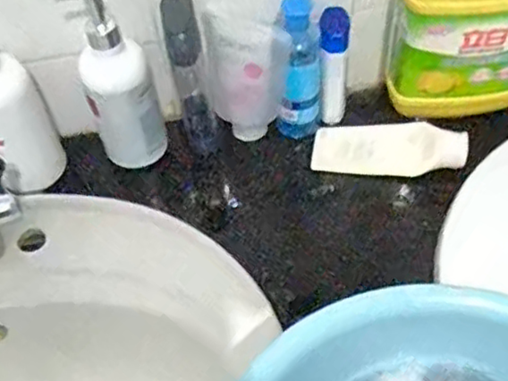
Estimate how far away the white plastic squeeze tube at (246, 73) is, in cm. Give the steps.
Opposite edges: (244, 15), (245, 142)
Actual span ≈ 13.1 cm
Apparent span = √((245 - 244)² + (142 - 15)²) = 127 px
Focal length ≈ 660 px
Depth = focal length · actual span / apparent span = 660 · 13.1 / 127 = 68.1 cm
